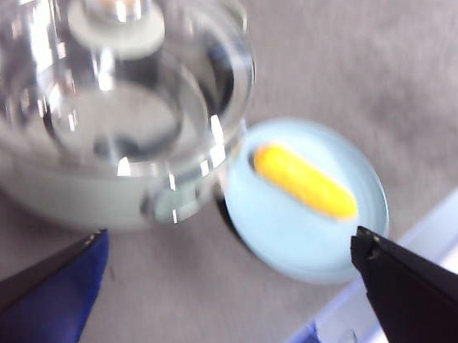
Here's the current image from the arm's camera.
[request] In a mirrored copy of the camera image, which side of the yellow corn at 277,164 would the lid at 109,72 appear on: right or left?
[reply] right
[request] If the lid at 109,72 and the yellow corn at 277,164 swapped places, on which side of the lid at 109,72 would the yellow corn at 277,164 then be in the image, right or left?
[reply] left
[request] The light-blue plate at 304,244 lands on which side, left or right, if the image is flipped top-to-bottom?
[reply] right
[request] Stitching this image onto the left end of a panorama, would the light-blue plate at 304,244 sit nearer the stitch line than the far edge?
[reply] yes
